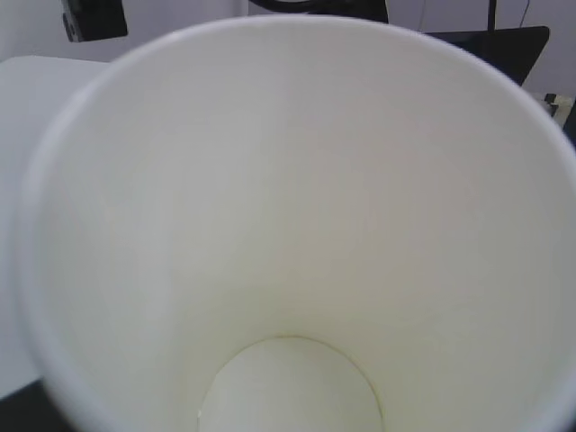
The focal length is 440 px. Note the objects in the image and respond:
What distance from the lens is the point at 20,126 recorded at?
477mm

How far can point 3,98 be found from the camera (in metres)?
0.53

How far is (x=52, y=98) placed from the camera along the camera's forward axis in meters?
0.54

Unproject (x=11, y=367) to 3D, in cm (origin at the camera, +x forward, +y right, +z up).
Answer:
(25.4, -15.8, -9.4)

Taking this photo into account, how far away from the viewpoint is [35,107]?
1.684 ft

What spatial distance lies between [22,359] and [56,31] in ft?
2.01

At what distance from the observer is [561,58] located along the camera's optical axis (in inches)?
74.34

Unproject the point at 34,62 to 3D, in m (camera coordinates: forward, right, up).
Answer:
(0.619, -0.351, 0.193)

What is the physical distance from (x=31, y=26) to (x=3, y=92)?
18.1 cm

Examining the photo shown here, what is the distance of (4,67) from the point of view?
0.60 meters

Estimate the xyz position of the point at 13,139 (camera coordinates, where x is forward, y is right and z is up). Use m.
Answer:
(0.457, -0.281, 0.064)

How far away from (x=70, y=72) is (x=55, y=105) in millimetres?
102

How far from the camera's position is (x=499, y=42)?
1.09m

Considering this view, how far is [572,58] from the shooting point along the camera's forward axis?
1.87m

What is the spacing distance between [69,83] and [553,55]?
78.00 inches

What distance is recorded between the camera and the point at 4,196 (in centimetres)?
38.1
